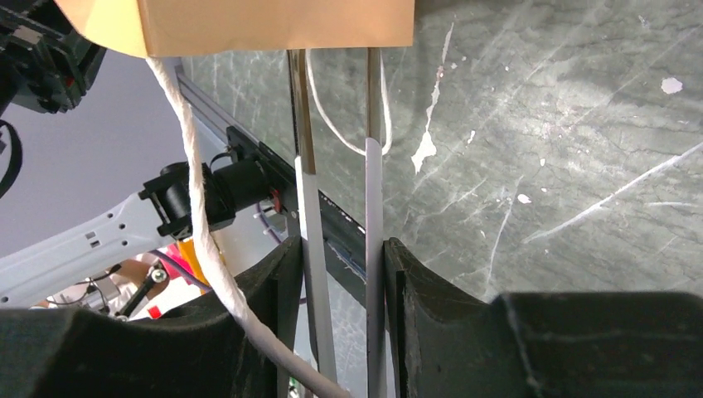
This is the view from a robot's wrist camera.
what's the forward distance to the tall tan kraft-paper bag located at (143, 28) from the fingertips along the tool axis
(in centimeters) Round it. 1
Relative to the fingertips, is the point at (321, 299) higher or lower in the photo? lower
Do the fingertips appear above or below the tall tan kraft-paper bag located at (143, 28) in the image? below
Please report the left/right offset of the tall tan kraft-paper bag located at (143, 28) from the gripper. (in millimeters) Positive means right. -50
